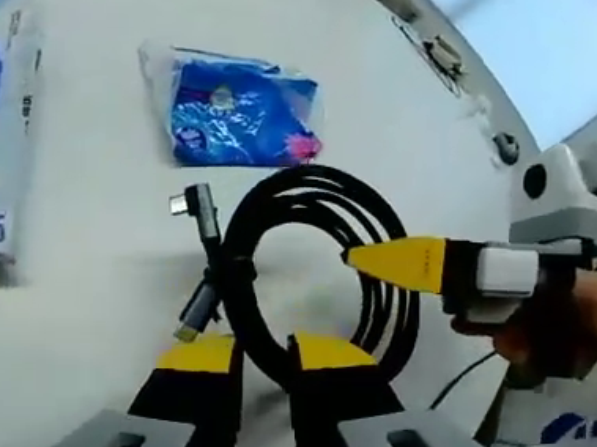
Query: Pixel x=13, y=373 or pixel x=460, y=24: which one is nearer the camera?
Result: Pixel x=13, y=373.
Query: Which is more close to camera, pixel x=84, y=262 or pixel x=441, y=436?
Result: Pixel x=441, y=436.
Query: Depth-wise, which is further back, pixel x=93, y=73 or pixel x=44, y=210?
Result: Pixel x=93, y=73.
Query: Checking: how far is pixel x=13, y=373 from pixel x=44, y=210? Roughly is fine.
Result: 3 inches.
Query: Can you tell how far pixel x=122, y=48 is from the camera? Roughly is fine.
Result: 7 inches.
